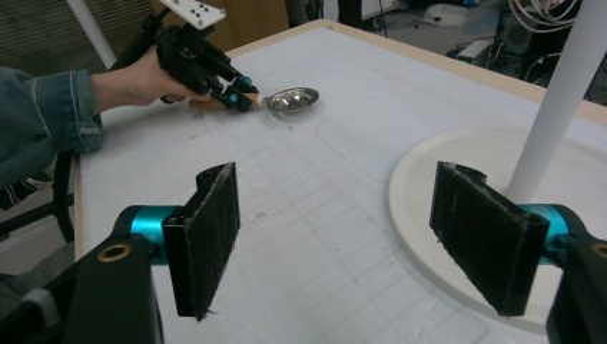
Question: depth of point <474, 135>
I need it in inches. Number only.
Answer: 12.5

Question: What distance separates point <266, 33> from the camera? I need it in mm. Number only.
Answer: 1973

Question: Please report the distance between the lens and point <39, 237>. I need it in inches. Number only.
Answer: 50.5

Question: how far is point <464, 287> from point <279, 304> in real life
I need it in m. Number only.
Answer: 0.130

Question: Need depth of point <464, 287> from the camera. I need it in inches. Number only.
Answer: 8.2

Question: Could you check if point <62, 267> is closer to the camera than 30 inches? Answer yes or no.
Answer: Yes.

